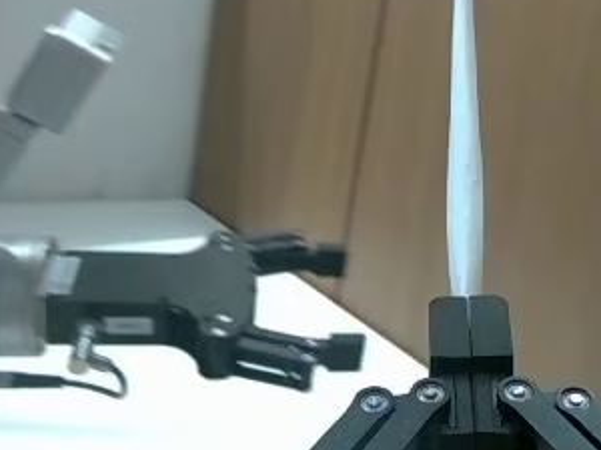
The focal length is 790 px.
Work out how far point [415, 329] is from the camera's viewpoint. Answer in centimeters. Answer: That's 73.2 centimeters.
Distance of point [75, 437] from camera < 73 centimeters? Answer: Yes
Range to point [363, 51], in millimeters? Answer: The depth is 770 millimeters.
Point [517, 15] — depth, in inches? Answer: Its depth is about 23.4 inches.
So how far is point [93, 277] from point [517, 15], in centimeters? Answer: Straight line: 38.3 centimeters.
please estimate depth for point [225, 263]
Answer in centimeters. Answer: Its depth is about 41.8 centimeters.
